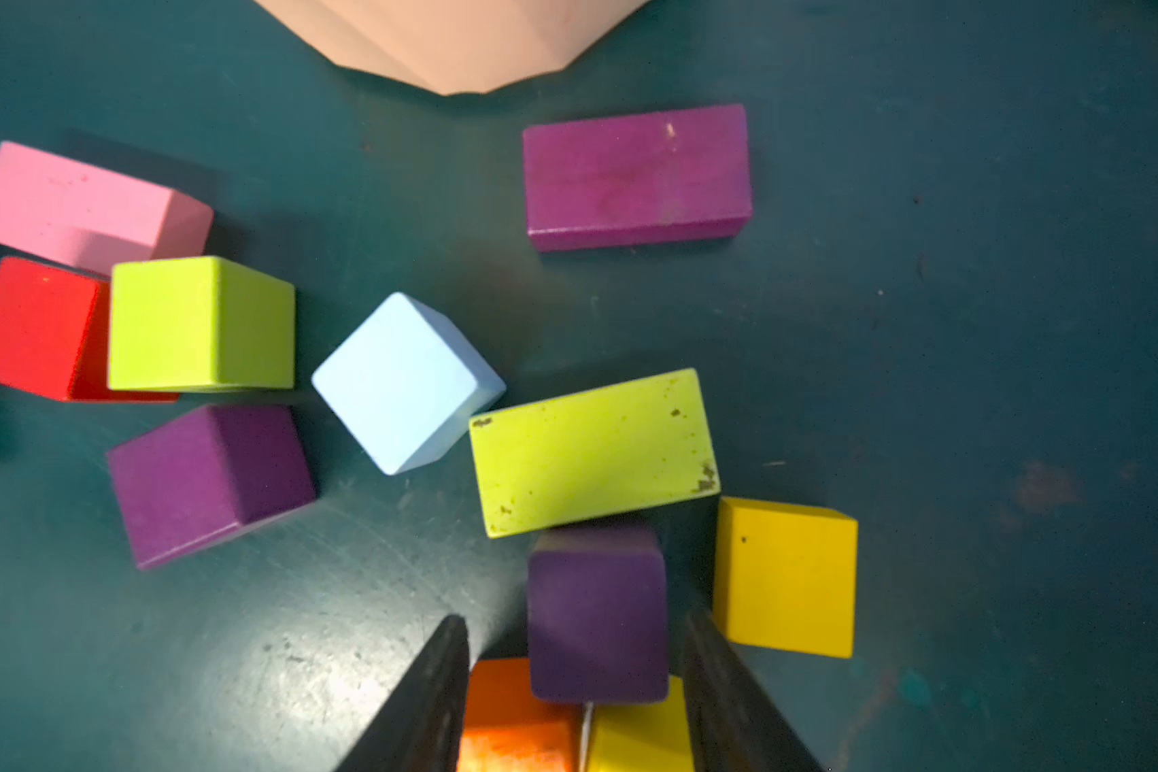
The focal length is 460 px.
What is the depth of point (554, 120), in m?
0.136
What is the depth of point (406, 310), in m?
0.105
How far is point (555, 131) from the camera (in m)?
0.120
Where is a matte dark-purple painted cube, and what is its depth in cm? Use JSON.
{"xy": [213, 474], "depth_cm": 10.8}
